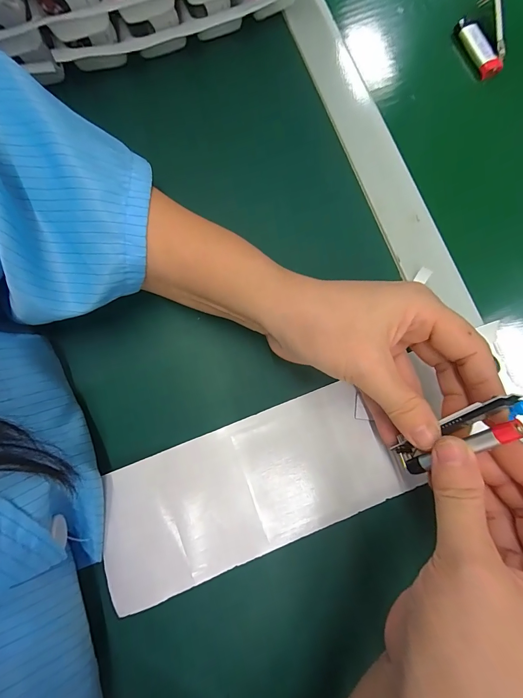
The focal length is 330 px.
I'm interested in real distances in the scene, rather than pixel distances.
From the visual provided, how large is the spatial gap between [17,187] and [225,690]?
30.6cm

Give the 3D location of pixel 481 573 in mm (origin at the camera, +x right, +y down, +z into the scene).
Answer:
(82, 83, 123)

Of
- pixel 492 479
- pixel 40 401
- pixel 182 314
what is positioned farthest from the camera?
pixel 182 314

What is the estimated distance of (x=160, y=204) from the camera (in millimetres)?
188

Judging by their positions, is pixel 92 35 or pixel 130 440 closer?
pixel 130 440

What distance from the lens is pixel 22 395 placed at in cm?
17.7

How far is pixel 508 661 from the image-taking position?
11.0cm

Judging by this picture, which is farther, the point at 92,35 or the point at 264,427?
the point at 92,35

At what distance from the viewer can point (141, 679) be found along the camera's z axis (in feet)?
0.624

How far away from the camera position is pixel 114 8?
22.6 cm

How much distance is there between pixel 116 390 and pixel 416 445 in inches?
7.53

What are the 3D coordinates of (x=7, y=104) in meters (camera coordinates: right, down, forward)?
(-0.133, -0.128, 0.173)

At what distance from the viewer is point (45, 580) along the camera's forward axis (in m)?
0.163

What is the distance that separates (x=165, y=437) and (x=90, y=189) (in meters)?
0.150

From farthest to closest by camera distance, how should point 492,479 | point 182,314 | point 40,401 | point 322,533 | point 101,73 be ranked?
point 101,73 > point 182,314 > point 322,533 > point 40,401 > point 492,479

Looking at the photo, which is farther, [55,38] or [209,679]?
[55,38]

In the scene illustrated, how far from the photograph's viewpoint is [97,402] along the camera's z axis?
227mm

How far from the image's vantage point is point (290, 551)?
8.08 inches

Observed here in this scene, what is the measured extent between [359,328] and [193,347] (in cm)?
12.2

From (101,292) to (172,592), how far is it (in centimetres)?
18.1

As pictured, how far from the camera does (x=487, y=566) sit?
124 millimetres

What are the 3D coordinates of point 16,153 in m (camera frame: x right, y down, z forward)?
(-0.129, -0.103, 0.174)

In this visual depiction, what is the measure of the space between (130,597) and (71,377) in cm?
14.2
